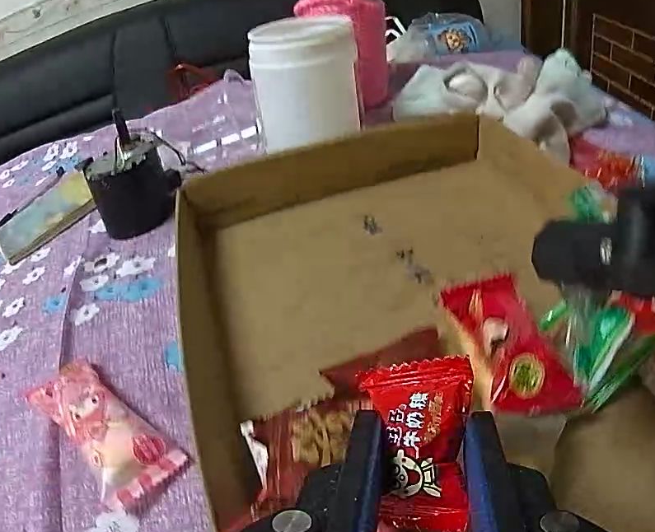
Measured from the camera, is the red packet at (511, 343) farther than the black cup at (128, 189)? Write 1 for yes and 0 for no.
0
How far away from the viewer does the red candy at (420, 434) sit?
~11.1 cm.
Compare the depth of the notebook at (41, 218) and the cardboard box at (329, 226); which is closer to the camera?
The cardboard box.
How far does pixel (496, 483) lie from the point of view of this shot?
~8.5 cm.
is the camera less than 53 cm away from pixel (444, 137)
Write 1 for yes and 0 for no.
1
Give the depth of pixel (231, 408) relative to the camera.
~20.9 cm.
